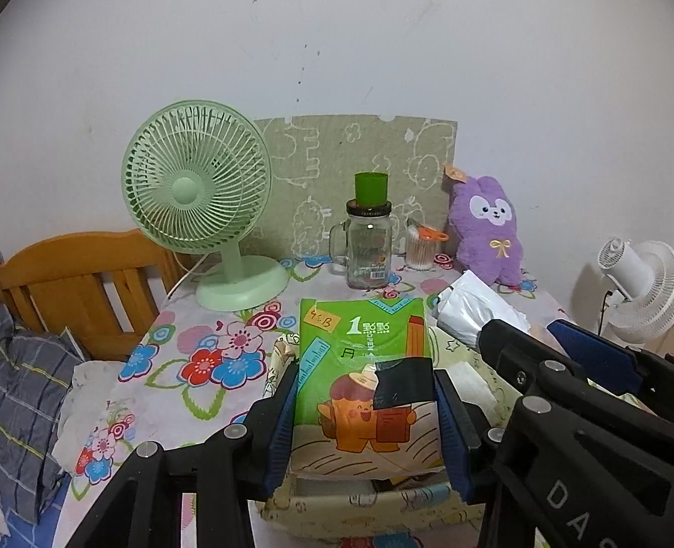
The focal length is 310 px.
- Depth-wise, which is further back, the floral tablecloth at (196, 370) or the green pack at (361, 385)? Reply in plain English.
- The more distant is the floral tablecloth.
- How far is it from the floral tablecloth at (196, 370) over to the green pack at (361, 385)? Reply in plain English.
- It comes to 13.2 in.
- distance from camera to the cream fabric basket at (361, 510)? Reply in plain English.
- Estimated at 5.2 in.
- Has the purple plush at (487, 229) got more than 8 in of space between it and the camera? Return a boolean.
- true
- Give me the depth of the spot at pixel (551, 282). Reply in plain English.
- The camera is 27.0 in from the spot at pixel (551, 282).
